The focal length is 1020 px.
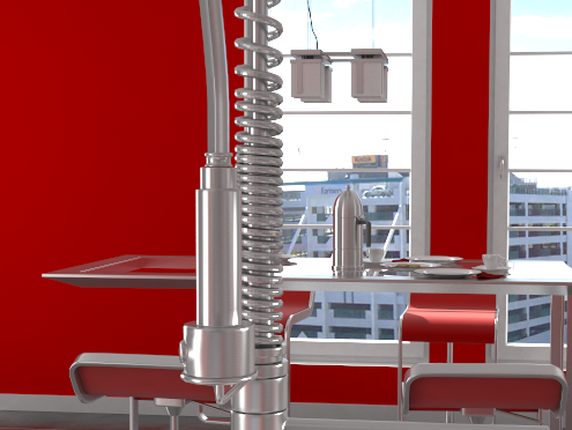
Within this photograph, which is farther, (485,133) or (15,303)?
(15,303)

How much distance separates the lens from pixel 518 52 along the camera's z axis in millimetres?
5393

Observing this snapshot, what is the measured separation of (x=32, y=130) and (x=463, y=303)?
268 cm

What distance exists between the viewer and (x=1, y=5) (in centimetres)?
576

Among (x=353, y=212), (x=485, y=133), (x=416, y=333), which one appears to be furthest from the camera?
(x=485, y=133)

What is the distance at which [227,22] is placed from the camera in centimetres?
554

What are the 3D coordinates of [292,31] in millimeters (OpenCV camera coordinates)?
(40, -994, 5603)

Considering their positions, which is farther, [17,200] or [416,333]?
[17,200]

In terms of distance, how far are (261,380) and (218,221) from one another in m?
0.16

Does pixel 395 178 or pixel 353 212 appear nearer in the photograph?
pixel 353 212

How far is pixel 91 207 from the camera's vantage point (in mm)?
5711

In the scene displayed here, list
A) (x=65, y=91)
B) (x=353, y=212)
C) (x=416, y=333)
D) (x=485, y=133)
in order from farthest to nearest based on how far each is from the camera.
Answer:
(x=65, y=91)
(x=485, y=133)
(x=416, y=333)
(x=353, y=212)

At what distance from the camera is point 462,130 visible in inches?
210

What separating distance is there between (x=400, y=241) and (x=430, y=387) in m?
3.05

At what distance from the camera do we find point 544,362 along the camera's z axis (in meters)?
5.43

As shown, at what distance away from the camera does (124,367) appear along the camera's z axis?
2620mm

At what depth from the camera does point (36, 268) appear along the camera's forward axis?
5.78m

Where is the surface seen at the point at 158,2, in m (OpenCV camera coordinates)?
(-0.68, -1.14, 5.60)

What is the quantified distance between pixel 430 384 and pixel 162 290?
10.9 ft

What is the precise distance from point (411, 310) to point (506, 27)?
1.84 meters

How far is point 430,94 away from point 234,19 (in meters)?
1.12

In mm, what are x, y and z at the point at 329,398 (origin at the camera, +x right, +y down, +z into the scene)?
(238, 991, 5516)

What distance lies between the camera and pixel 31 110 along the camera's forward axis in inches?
226
